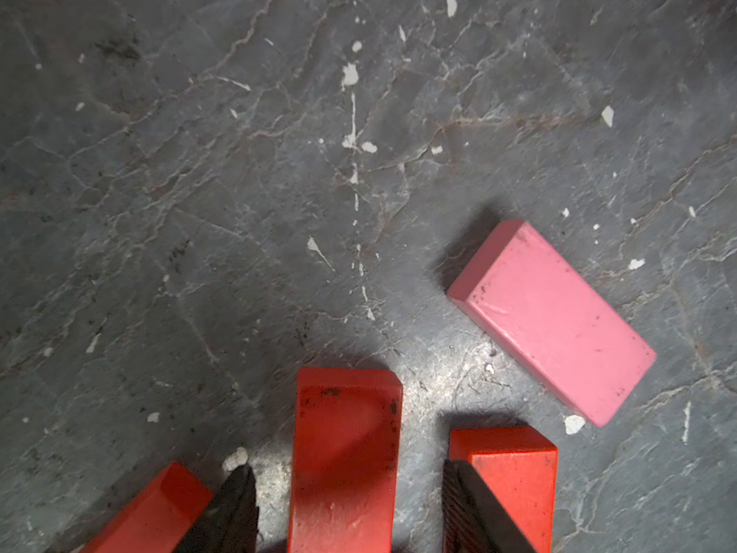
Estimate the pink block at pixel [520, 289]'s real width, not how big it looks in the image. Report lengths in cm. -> 2.8
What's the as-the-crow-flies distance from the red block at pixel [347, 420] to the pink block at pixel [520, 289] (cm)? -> 5.8
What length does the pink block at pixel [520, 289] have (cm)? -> 6.0
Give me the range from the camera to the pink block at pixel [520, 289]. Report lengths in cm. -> 10.9
